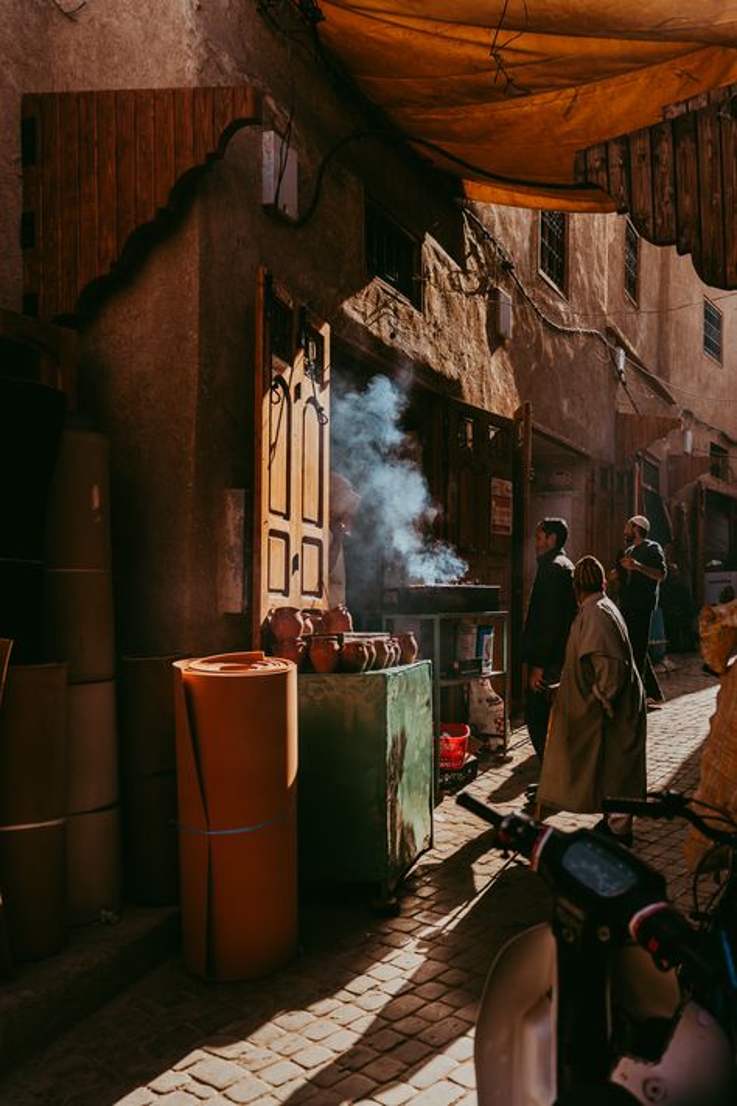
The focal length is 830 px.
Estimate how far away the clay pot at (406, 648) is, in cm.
509.8
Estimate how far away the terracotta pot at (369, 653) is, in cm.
452.3
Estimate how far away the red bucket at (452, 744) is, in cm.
646.9
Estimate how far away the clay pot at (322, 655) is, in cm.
444.1
